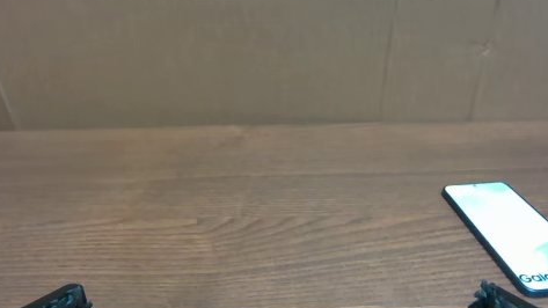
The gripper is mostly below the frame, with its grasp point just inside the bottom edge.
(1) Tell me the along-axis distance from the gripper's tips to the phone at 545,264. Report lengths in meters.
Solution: That'd be 0.183 m.
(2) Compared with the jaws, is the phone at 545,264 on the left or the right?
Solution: My answer: right.
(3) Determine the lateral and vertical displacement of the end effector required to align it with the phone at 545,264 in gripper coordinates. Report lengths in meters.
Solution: You'd move 0.235 m right and 0.139 m down.
